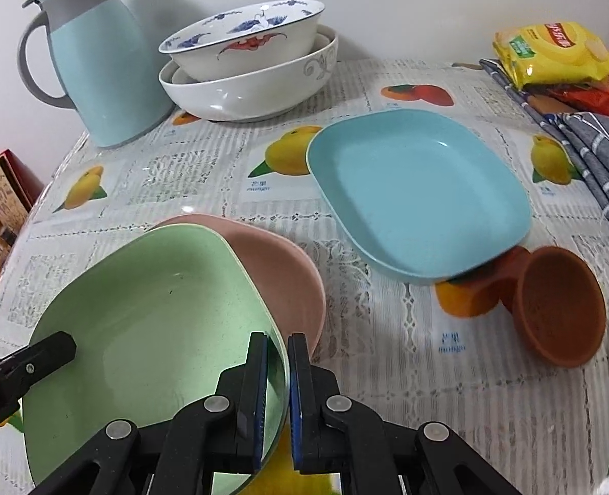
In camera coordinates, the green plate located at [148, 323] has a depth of 16 centimeters.
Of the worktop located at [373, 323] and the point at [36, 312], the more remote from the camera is the point at [36, 312].
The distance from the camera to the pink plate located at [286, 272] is 18 centimeters.
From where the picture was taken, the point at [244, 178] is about 24 centimeters away.
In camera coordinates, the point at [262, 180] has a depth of 24 centimeters.
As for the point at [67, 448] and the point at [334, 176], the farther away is the point at [334, 176].
